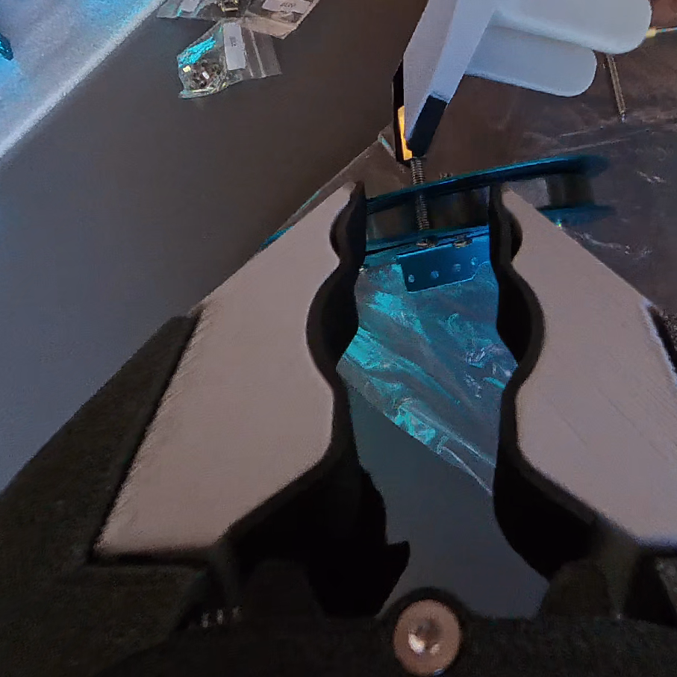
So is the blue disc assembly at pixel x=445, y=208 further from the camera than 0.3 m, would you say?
no
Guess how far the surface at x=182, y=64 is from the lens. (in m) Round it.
0.34 m
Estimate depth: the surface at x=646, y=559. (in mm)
62 mm
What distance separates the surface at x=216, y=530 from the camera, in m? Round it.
0.07 m
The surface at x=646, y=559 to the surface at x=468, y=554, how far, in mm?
174 mm
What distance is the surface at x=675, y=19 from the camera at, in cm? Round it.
18 cm
